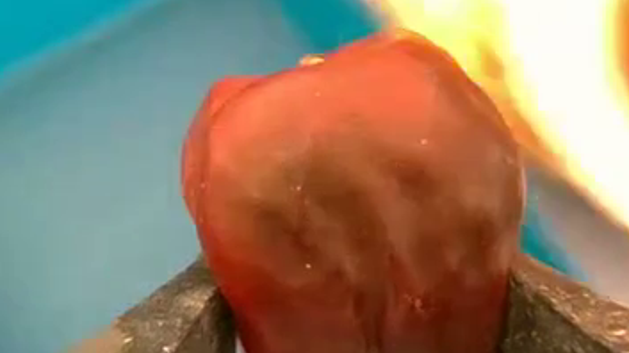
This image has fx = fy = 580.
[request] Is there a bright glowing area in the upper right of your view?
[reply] Yes, there is.
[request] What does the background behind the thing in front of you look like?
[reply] Blurry blue and grey surfaces
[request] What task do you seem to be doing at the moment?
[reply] I seem to be gripping an object and holding or moving it.
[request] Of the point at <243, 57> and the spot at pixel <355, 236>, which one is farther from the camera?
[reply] point at <243, 57>
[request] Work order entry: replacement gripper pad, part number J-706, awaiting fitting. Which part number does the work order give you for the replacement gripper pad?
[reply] The work order gives the part number as J-706.
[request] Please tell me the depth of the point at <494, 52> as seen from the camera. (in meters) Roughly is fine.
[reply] 0.23
